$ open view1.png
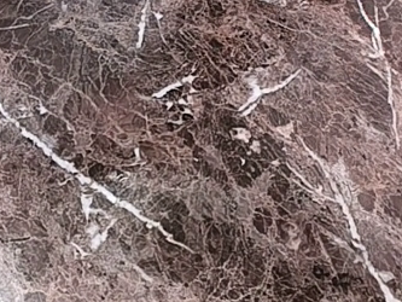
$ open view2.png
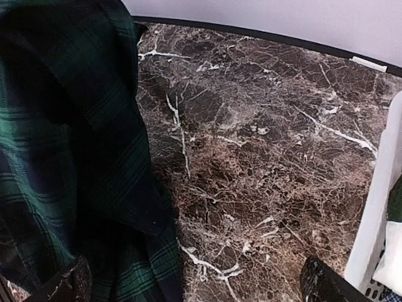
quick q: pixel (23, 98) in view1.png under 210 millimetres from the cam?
Nope.

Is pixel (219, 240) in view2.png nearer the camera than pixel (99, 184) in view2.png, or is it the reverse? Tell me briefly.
Pixel (99, 184) in view2.png is closer.

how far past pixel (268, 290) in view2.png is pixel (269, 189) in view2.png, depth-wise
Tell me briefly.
Pixel (269, 189) in view2.png is 52 millimetres farther back.

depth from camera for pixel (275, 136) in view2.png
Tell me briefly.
Depth: 377 millimetres.

